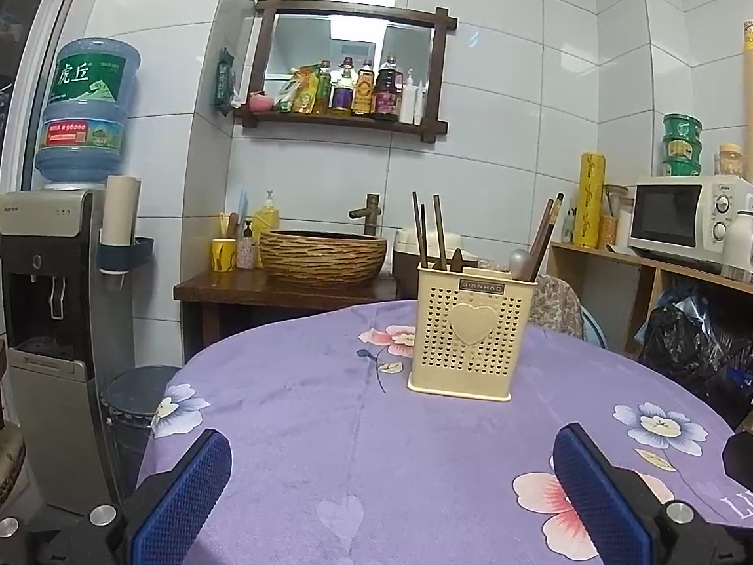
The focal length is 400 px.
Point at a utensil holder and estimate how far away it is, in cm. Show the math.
Location: (473, 314)
Edge pixels: (416, 327), (521, 338)
Span in the image = sqrt((521 - 416)^2 + (338 - 327)^2) = 106 px
Physical span ≈ 12.9 cm
Depth = focal length * physical span / span in the image = 400 * 12.9 / 106 = 48.7 cm
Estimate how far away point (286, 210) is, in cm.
139.6
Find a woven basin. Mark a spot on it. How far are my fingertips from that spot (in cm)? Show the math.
Where the fingertips would meet: pixel (391, 420), depth ≈ 13.1 cm
Woven basin: pixel (294, 255), depth ≈ 103.3 cm
Forward = object depth - fingertip depth = 103.3 - 13.1 = 90.2 cm
Right of the fingertips ≈ -25.8 cm
Down from the fingertips ≈ -19.1 cm
Total distance = sqrt(forward^2 + right^2 + down^2) = sqrt(90.2^2 + (-25.8)^2 + (-19.1)^2) = 95.7 cm
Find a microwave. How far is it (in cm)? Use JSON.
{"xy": [684, 217], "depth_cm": 91.5}
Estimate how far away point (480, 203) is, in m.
1.484
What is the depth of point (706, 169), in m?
1.028
